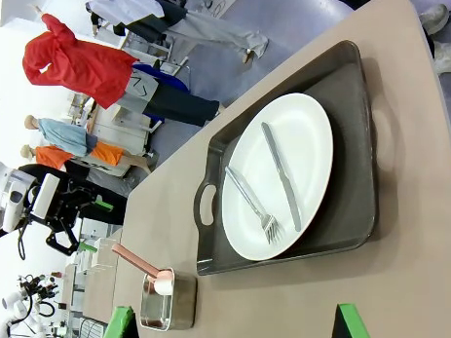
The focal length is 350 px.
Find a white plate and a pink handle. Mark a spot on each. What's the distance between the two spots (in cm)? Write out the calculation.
White plate: at (297, 121), depth ≈ 50.4 cm
Pink handle: at (132, 258), depth ≈ 68.8 cm
Difference across the image ≈ 37.6 cm
Depth difference = 68.8 - 50.4 = 18.4 cm
Total distance = √(difference across the image² + depth difference²) = √(37.6² + 18.4²) = 41.9 cm
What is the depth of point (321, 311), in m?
0.41
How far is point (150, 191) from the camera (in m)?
1.09
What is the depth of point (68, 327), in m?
3.66
